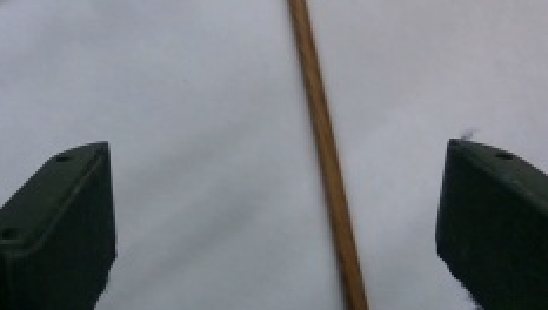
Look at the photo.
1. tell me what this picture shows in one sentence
a thin brown wooden-looking stick lies on a whitish surface, with a dark gripper jaw on either side of the view.
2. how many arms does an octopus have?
an octopus has eight arms.
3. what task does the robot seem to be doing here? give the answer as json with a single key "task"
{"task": "possibly lining up to grasp the thin brown object between its jaws"}
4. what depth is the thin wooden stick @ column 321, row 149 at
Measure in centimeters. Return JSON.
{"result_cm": 15.7}
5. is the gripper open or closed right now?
the gripper is open, with a wide gap between its two jaws.
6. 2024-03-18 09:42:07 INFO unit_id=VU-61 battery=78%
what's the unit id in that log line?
the unit id is VU-61.
